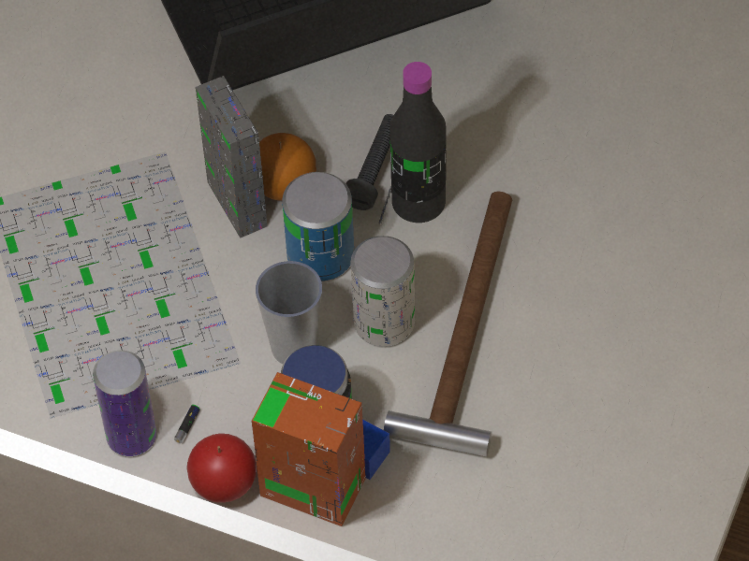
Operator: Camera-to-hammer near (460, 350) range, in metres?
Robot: 2.76 m.
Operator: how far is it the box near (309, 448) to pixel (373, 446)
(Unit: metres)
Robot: 0.13 m.
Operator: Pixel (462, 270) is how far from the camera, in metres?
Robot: 2.84 m.
